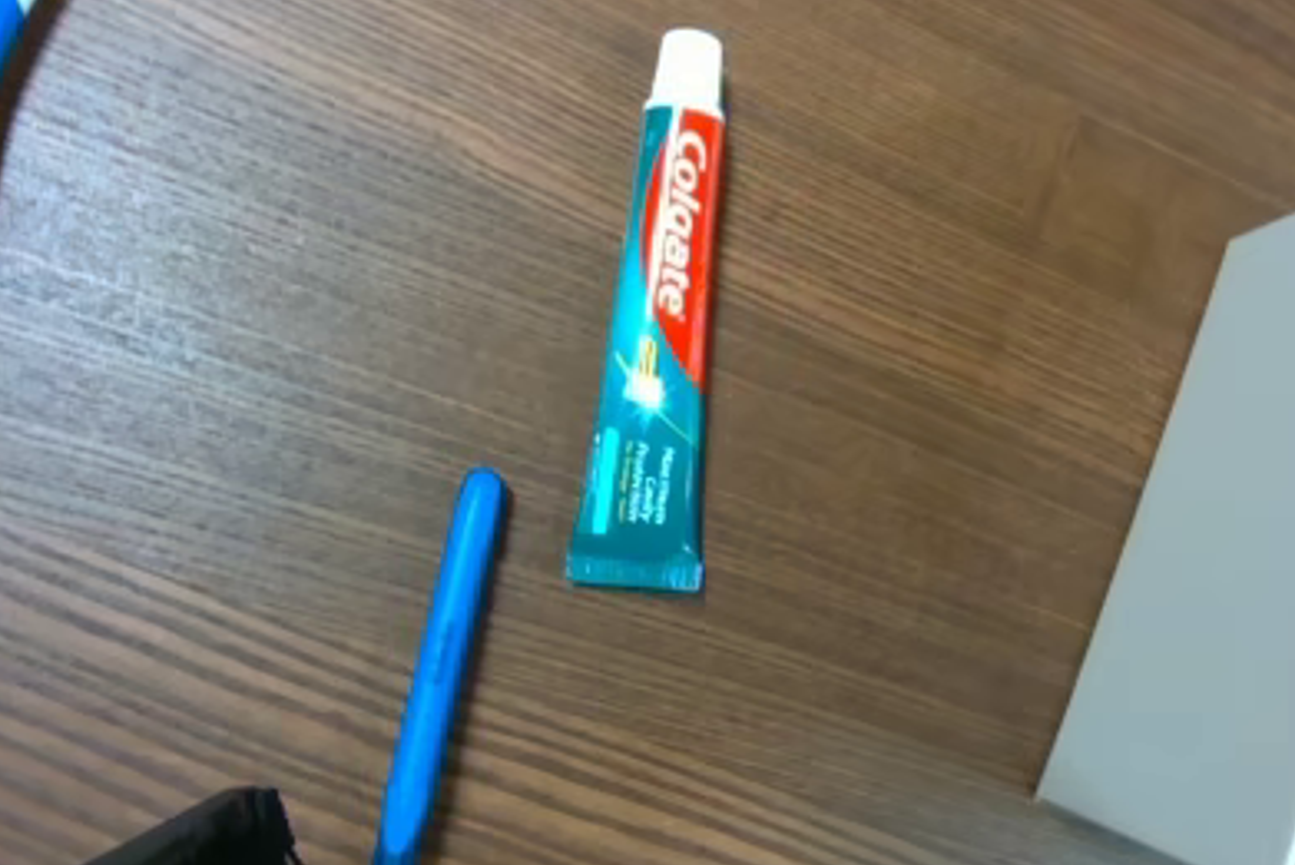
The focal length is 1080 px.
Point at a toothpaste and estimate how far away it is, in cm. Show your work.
Position in the image: (637, 515)
Edge pixels: (633, 586), (658, 66)
Span in pixels = sqrt((658 - 633)^2 + (586 - 66)^2) = 521 px
Physical span: about 13.4 cm
Depth = focal length * physical span / span in pixels = 1080 * 13.4 / 521 = 27.8 cm
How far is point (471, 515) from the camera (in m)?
0.259
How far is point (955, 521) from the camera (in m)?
0.307
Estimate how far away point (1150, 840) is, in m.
0.250
